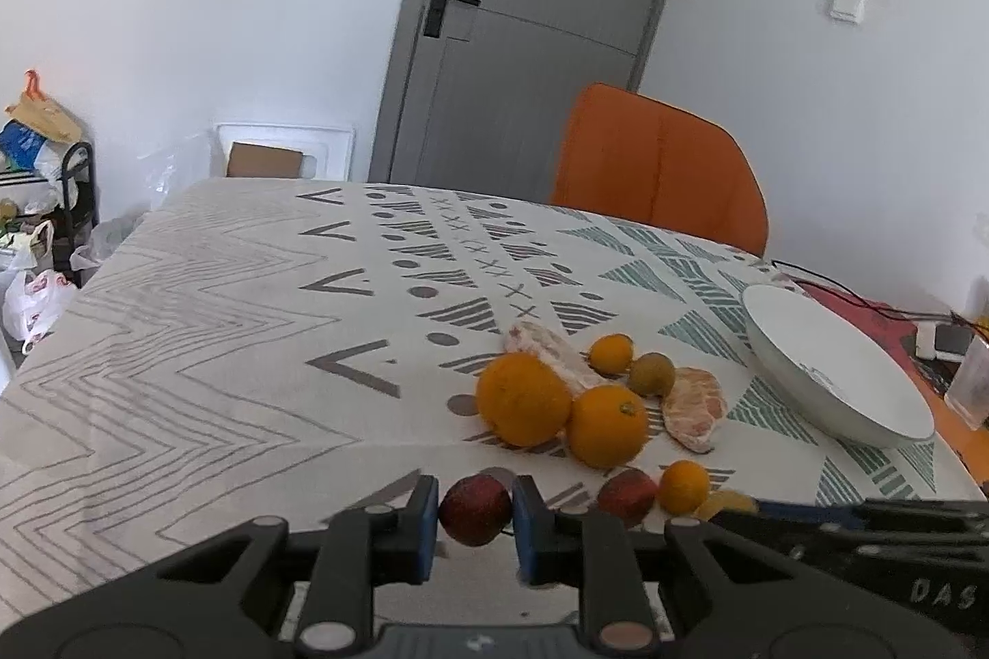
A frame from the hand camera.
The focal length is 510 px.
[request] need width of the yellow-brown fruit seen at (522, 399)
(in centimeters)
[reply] 4.2 cm.
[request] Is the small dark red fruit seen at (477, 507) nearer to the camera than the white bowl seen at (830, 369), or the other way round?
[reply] The small dark red fruit.
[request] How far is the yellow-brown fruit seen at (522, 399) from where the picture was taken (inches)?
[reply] 8.3 in.
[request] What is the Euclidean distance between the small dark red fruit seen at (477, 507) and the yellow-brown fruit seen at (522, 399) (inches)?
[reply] 3.4 in.
